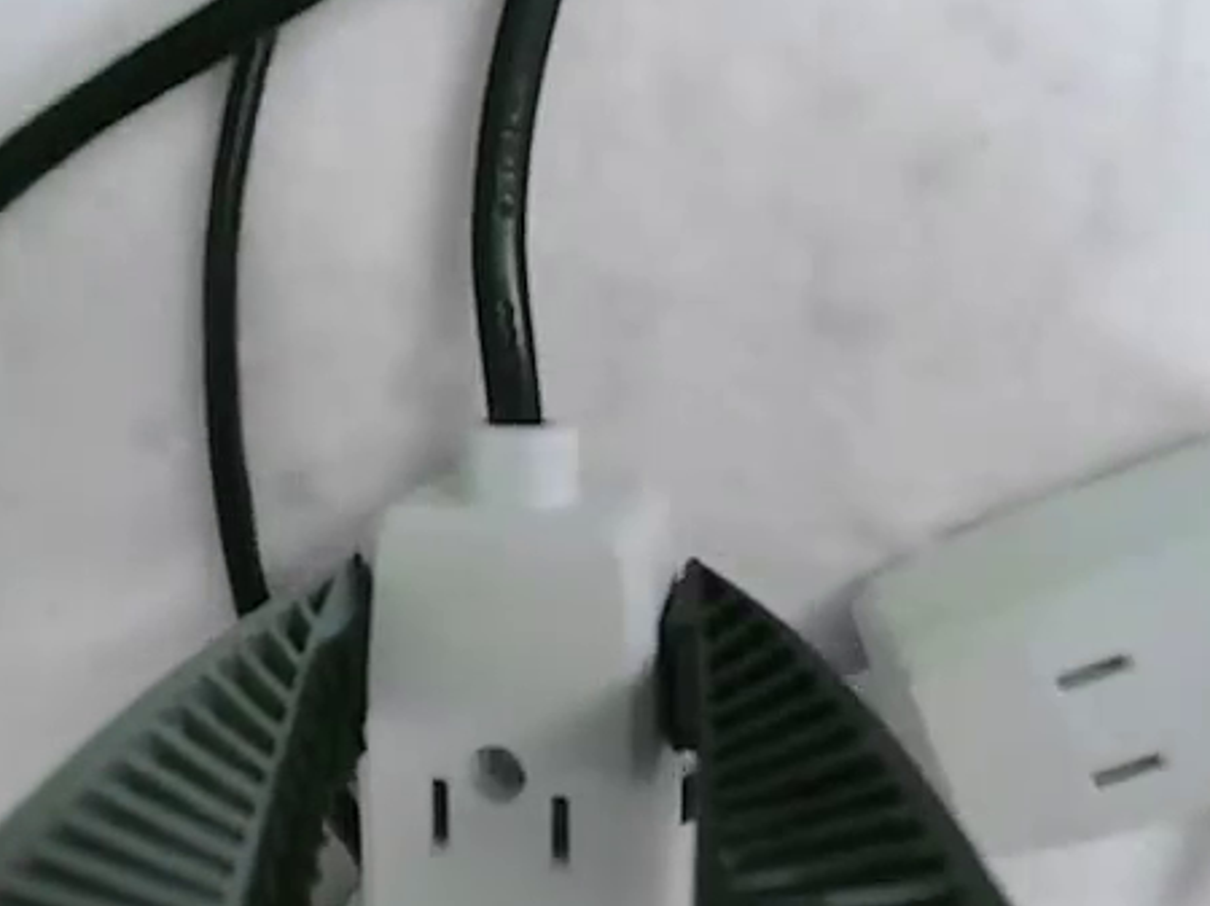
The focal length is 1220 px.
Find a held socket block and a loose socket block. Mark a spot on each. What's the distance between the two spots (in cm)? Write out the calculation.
Held socket block: pixel (512, 818), depth ≈ 12.3 cm
Loose socket block: pixel (1117, 641), depth ≈ 12.6 cm
Difference in the image plane ≈ 6.4 cm
Depth difference = 12.6 - 12.3 = 0.3 cm
Distance = √(difference in the image plane² + depth difference²) = √(6.4² + 0.3²) = 6.4 cm
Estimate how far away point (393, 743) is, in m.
0.124
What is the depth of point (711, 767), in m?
0.098
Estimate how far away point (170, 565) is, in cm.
16.1
